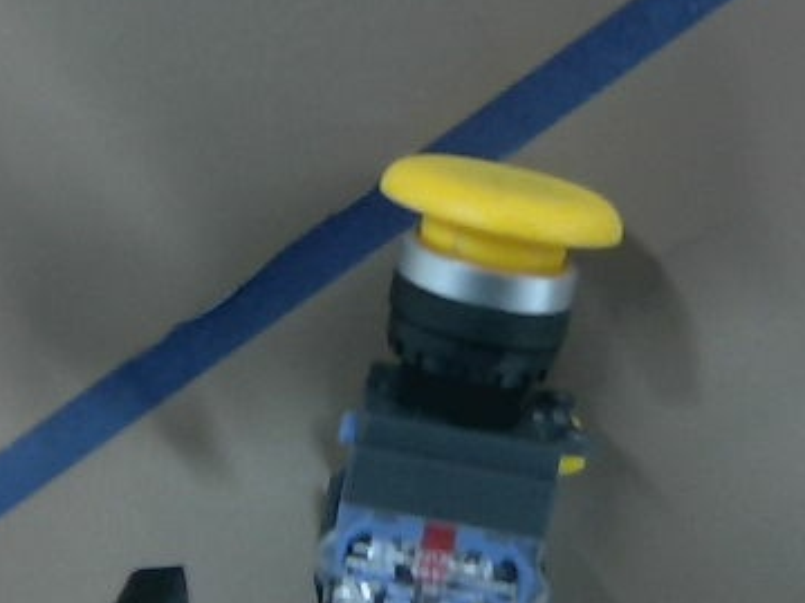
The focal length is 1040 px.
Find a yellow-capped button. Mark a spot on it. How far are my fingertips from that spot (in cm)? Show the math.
Where the fingertips would meet: at (497, 585), depth ≈ 16.0 cm
Yellow-capped button: at (503, 218), depth ≈ 15.4 cm
Forward = object depth - fingertip depth = 15.4 - 16.0 = -0.6 cm
Right of the fingertips ≈ 0.0 cm
Down from the fingertips ≈ -5.7 cm
Distance = sqrt(forward^2 + right^2 + down^2) = sqrt((-0.6)^2 + 0.0^2 + (-5.7)^2) = 5.7 cm
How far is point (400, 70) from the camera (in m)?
0.19
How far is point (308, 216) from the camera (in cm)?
18.9
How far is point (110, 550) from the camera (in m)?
0.19
